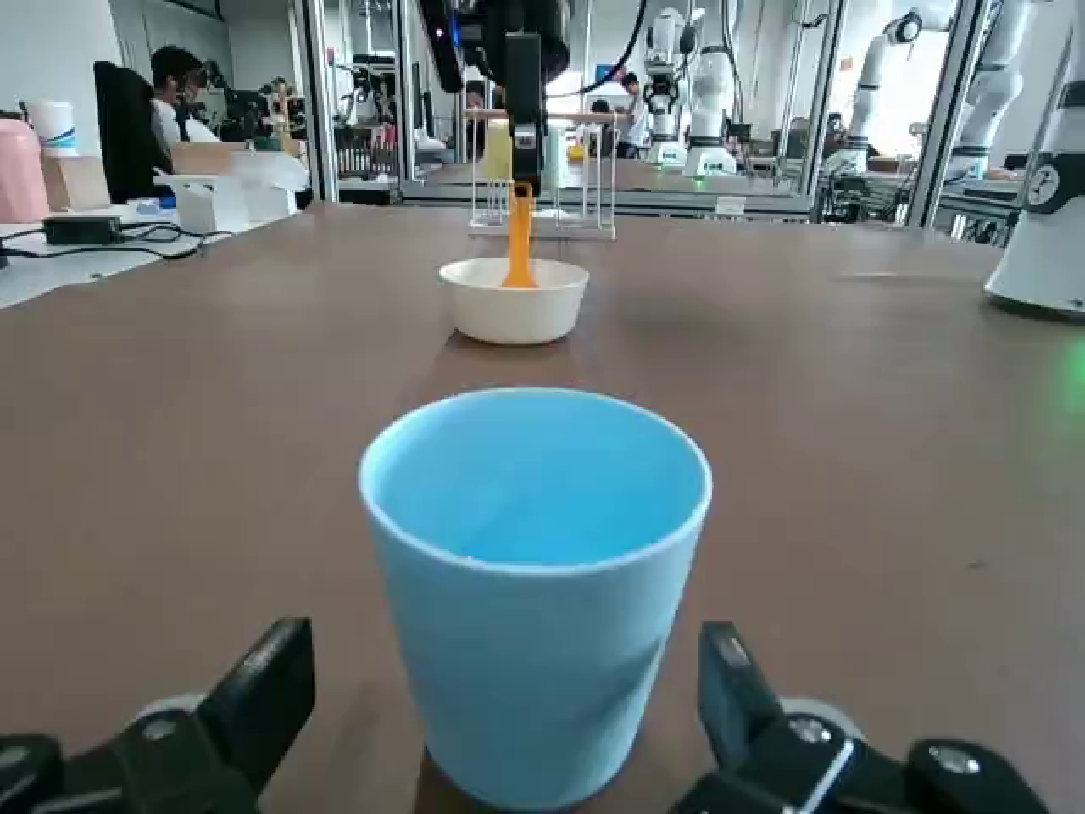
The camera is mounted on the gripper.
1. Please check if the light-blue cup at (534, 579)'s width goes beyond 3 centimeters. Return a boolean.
true
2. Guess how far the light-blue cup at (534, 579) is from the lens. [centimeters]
11.4 centimeters
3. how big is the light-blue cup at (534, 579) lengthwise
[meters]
0.100 meters
